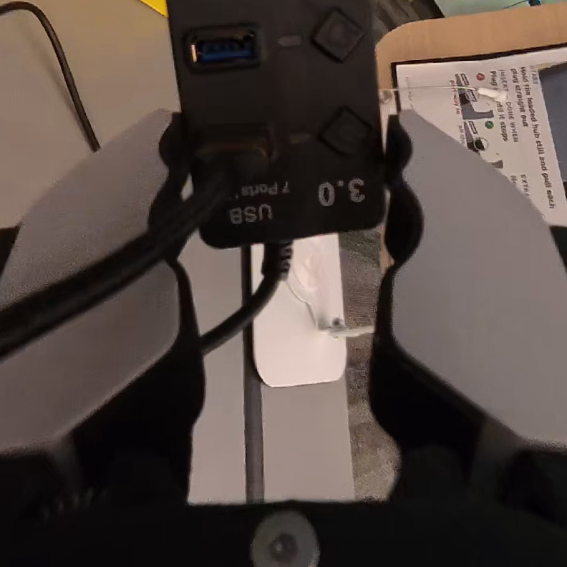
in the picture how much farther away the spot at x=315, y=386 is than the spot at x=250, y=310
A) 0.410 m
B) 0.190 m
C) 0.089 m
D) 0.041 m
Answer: A)
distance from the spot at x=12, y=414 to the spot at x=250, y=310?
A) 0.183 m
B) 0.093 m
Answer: B)
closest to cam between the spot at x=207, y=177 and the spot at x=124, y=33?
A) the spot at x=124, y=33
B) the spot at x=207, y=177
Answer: B)
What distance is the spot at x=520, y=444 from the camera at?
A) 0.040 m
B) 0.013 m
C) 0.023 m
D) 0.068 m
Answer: D)
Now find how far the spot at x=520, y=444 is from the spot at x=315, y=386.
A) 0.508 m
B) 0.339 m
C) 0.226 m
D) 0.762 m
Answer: A)
